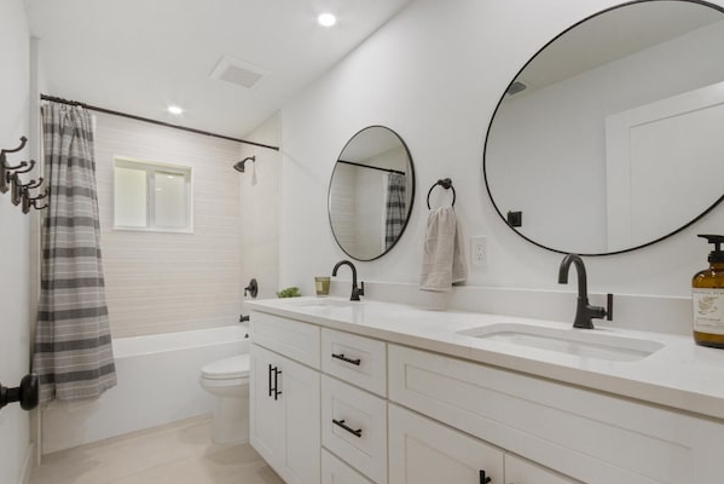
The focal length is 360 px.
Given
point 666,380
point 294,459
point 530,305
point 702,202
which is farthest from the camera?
point 294,459

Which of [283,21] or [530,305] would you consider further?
[283,21]

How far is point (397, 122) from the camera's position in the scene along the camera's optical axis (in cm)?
198

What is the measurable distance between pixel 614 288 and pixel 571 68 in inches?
30.7

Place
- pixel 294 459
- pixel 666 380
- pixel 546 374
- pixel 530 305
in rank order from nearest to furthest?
pixel 666 380 < pixel 546 374 < pixel 530 305 < pixel 294 459

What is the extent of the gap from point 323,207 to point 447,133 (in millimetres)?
1136

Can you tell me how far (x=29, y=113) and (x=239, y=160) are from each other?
1.93 meters

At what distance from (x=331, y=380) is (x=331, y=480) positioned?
1.23ft

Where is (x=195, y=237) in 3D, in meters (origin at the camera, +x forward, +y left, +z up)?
(3.68, 1.68, 0.04)

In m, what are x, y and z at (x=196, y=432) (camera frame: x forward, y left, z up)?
(2.55, 1.15, -1.33)

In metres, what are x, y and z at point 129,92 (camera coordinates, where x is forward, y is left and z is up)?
(2.86, 1.81, 1.16)

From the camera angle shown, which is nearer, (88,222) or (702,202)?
(702,202)

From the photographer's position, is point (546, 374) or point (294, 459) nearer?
point (546, 374)

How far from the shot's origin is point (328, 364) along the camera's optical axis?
4.63 ft

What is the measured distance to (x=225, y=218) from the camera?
12.7ft

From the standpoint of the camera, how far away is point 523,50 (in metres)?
1.41

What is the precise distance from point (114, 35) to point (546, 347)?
109 inches

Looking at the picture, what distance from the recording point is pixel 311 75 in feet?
8.59

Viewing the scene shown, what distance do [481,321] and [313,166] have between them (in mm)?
1793

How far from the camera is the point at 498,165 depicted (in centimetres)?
147

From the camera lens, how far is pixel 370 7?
6.37ft

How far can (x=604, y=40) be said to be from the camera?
1.18 meters

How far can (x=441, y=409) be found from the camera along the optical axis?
3.14ft
